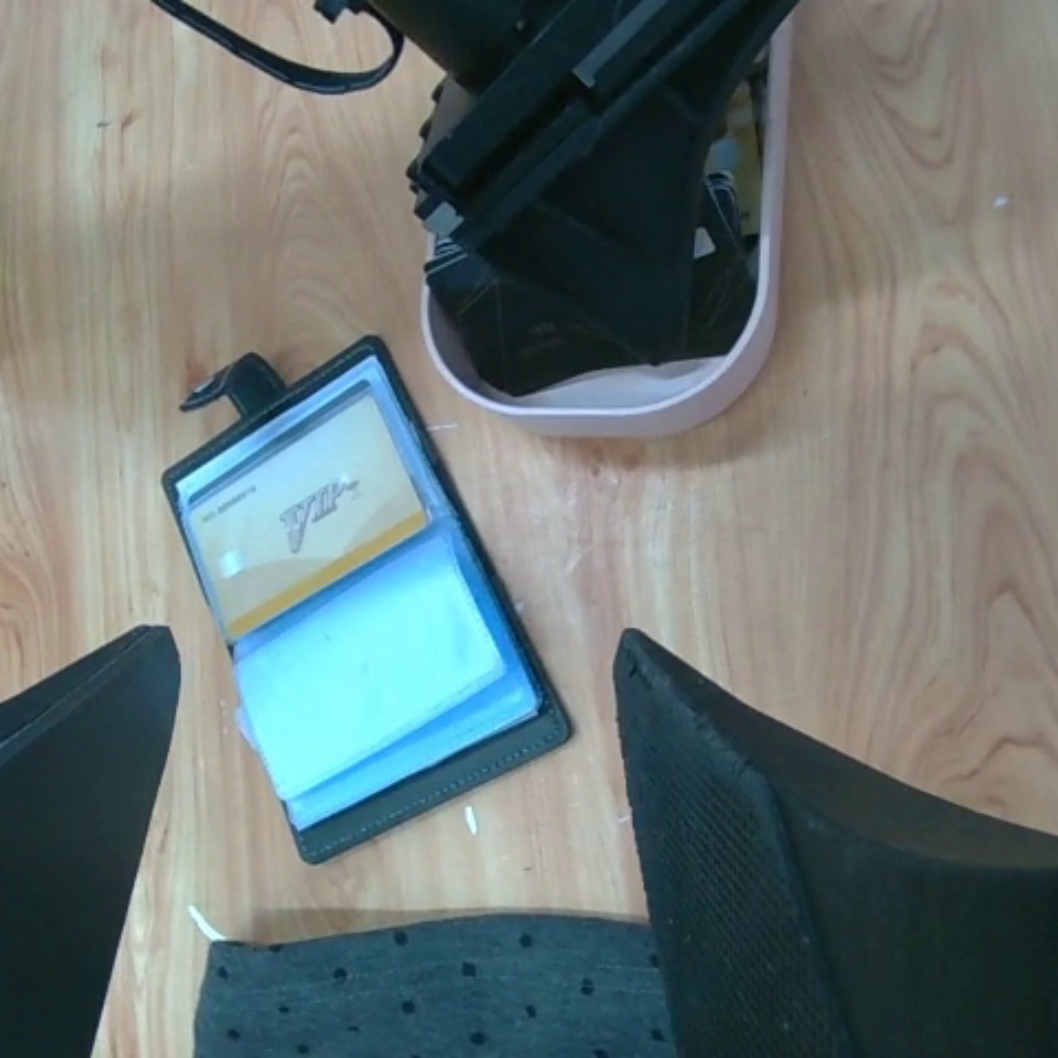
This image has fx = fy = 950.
Input: How long is the card holder near (x=395, y=693) from one end to the other?
A. 5.0 centimetres B. 30.7 centimetres C. 16.7 centimetres D. 9.1 centimetres
Output: C.
Input: Can you estimate how wide the card holder near (x=395, y=693) actually is?
A. 9.6 centimetres B. 4.5 centimetres
Output: A.
Input: Along the viewing direction, how far away is the dotted grey cloth near (x=488, y=981)?
A. 29.3 centimetres B. 16.4 centimetres
Output: A.
